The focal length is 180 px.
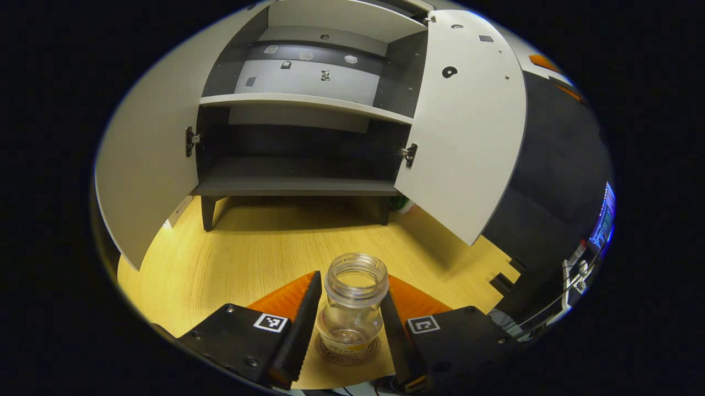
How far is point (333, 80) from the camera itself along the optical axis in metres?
0.448

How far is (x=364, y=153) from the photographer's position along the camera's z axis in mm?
561

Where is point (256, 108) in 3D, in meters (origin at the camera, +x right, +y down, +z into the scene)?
(-0.277, -0.307, 0.394)

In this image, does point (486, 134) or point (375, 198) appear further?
point (375, 198)

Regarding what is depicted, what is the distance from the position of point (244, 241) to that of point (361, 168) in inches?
14.39

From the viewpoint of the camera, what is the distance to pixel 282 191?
29.9cm

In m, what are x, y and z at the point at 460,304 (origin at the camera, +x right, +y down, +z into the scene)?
(0.215, 0.232, 0.240)

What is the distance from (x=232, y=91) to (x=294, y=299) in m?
0.595

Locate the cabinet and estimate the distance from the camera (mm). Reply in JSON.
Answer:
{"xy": [297, 137], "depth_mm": 485}

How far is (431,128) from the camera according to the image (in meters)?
0.289

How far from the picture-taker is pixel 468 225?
8.94 inches

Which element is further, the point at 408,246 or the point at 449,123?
the point at 408,246

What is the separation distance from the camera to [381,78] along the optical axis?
46.7cm

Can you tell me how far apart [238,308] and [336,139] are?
1.790ft

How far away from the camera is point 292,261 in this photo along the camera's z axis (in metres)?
0.300

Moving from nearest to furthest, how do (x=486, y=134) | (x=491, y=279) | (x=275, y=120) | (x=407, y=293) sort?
(x=407, y=293)
(x=486, y=134)
(x=491, y=279)
(x=275, y=120)

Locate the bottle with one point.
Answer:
(352, 305)

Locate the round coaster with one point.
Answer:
[350,359]

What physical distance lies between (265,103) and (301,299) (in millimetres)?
368

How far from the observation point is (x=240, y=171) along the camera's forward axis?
1.095ft

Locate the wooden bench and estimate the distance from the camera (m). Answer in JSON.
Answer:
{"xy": [248, 258], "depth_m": 0.278}
